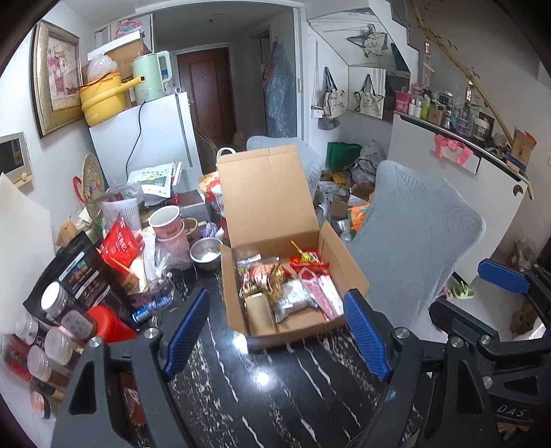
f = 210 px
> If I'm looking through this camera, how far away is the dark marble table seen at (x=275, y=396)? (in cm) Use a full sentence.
The z-distance from the camera to the dark marble table seen at (x=275, y=396) is 32.2 cm.
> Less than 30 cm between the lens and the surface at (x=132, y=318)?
no
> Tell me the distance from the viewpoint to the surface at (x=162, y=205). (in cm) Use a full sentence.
From the lens, the surface at (x=162, y=205) is about 65.9 cm away.
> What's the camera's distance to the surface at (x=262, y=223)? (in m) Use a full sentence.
The surface at (x=262, y=223) sits 0.528 m from the camera.
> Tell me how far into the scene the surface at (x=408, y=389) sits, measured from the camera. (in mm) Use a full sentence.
The z-distance from the camera to the surface at (x=408, y=389) is 43 mm.
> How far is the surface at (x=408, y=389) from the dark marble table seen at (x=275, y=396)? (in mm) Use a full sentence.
Between the surface at (x=408, y=389) and the dark marble table seen at (x=275, y=396), the distance is 387 mm.
